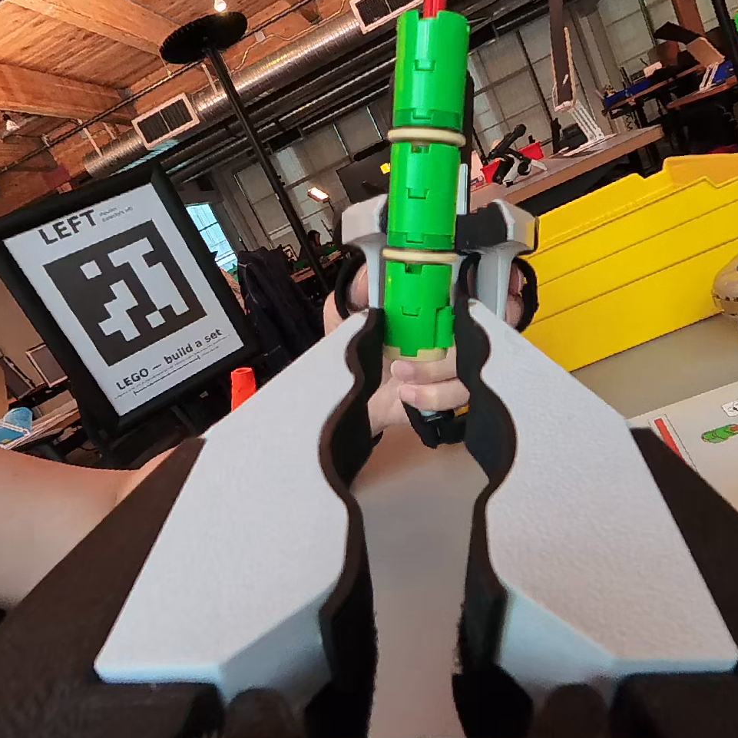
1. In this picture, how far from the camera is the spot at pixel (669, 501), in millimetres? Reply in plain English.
79 millimetres, roughly.
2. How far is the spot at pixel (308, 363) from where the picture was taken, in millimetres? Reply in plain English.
Its depth is about 113 millimetres.
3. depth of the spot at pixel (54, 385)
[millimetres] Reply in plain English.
4918 millimetres, roughly.
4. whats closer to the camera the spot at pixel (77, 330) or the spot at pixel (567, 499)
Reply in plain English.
The nearer one is the spot at pixel (567, 499).
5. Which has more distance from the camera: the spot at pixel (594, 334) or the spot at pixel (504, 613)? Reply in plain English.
The spot at pixel (594, 334) is farther.
